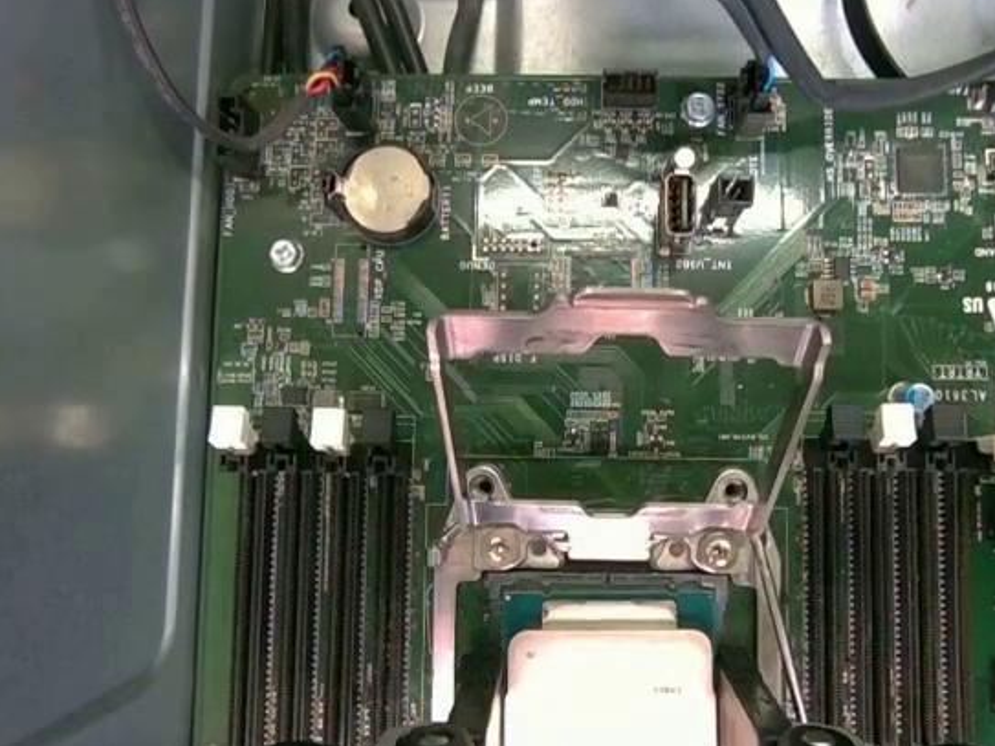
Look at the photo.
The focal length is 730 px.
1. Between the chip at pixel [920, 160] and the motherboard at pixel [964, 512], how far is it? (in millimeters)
80 millimeters
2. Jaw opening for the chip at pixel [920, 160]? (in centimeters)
1.1 centimeters
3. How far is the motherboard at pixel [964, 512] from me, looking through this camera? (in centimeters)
15.4 centimeters
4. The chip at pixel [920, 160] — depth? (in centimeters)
16.7 centimeters
